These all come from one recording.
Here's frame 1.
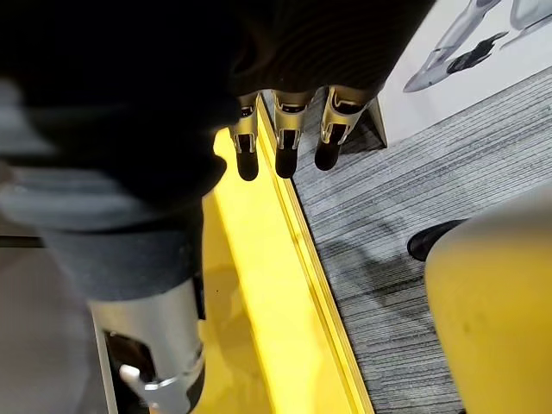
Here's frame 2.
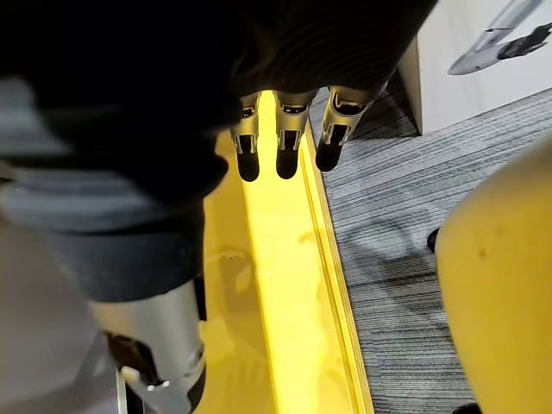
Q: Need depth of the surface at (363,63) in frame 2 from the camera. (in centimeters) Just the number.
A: 6.1
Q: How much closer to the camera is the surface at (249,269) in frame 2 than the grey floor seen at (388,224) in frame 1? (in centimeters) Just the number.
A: 8.0
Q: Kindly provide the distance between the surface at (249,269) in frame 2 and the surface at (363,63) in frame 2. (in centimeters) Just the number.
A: 40.7
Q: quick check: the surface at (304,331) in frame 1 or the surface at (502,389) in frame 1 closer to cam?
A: surface at (502,389) in frame 1
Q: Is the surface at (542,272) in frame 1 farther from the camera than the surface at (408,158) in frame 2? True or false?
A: False
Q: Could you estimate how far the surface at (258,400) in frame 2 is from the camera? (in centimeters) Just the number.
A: 38.8
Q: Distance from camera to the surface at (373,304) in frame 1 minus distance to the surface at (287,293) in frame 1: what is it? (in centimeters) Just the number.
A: 12.4
